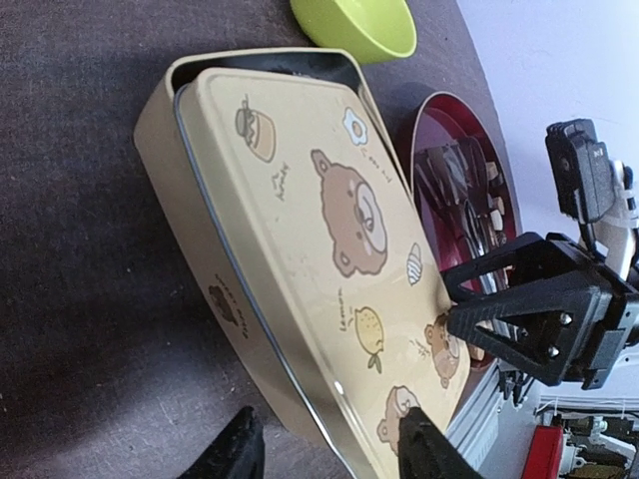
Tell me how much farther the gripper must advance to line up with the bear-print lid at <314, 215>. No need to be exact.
Moving straight along its axis, the tool tip reaches the level of the bear-print lid at <314, 215> after 5 centimetres.
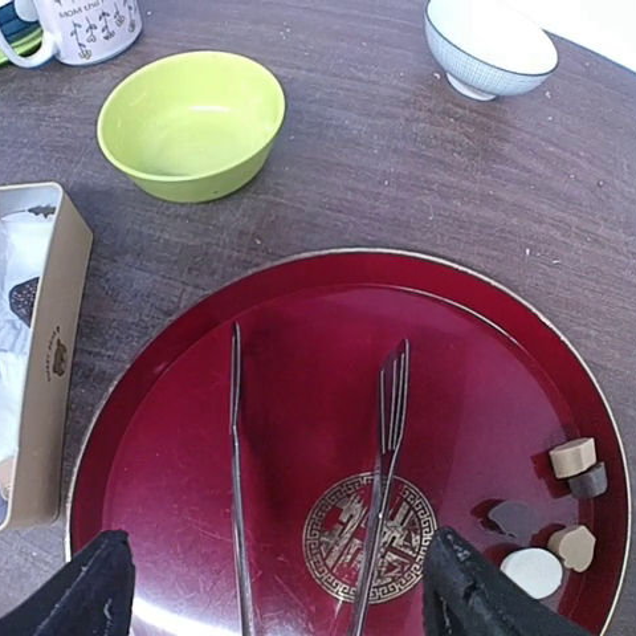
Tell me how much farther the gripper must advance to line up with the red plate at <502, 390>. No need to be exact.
Moving straight along its axis, the tool tip reaches the level of the red plate at <502, 390> after 13 centimetres.
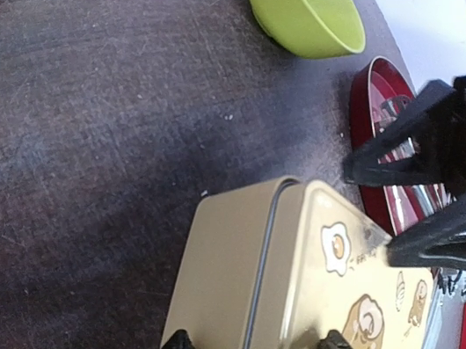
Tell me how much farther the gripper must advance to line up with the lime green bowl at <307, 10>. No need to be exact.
Moving straight along its axis, the tool tip reaches the level of the lime green bowl at <307, 10> after 12 centimetres.
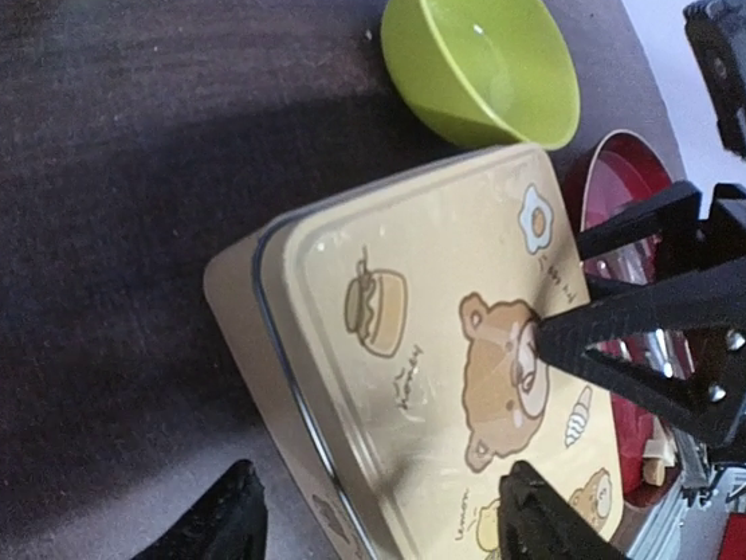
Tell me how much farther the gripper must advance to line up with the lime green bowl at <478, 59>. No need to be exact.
Moving straight along its axis, the tool tip reaches the level of the lime green bowl at <478, 59> after 18 centimetres.
